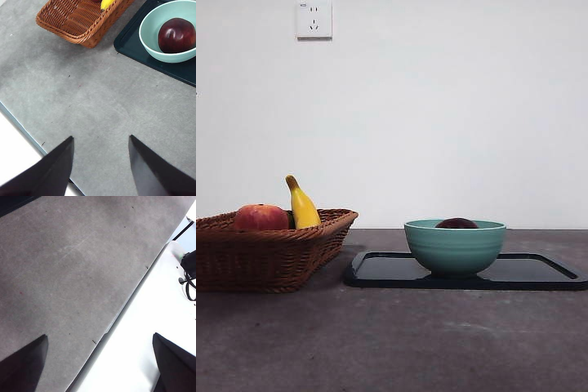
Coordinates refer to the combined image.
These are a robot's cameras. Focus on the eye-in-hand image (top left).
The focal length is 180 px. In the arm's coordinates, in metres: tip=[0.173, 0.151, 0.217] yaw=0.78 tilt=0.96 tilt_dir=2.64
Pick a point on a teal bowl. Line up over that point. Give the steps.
Teal bowl: pixel (158, 47)
Going straight down, the gripper lands at: (148, 177)
Gap right in the image: about 0.050 m
Gap up in the image: about 0.230 m
Image right, in the arm's axes = (cos(yaw), sin(yaw)) = (cos(0.78), sin(0.78)) = (0.711, 0.703)
Image up, in the arm's axes = (-sin(yaw), cos(yaw)) = (-0.703, 0.711)
Move = gap right * image right + gap up * image up = 0.050 * (0.711, 0.703) + 0.230 * (-0.703, 0.711) = (-0.126, 0.199) m
Goal = tip + move = (0.173, 0.151) + (-0.126, 0.199) = (0.047, 0.350) m
Distance to move = sqrt((-0.126)^2 + 0.199^2) = 0.236 m
Lined up to begin with (within 0.02 m)? 0.236 >= 0.02, so no
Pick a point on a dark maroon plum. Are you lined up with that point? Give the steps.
Dark maroon plum: pixel (177, 35)
Going straight down, the gripper lands at: (148, 177)
Gap right in the image: about 0.082 m
Gap up in the image: about 0.206 m
Image right, in the arm's axes = (cos(yaw), sin(yaw)) = (cos(0.78), sin(0.78)) = (0.711, 0.703)
Image up, in the arm's axes = (-sin(yaw), cos(yaw)) = (-0.703, 0.711)
Move = gap right * image right + gap up * image up = 0.082 * (0.711, 0.703) + 0.206 * (-0.703, 0.711) = (-0.087, 0.204) m
Goal = tip + move = (0.173, 0.151) + (-0.087, 0.204) = (0.086, 0.355) m
Distance to move = sqrt((-0.087)^2 + 0.204^2) = 0.222 m
Lined up (within 0.02 m)? 0.222 >= 0.02, so no
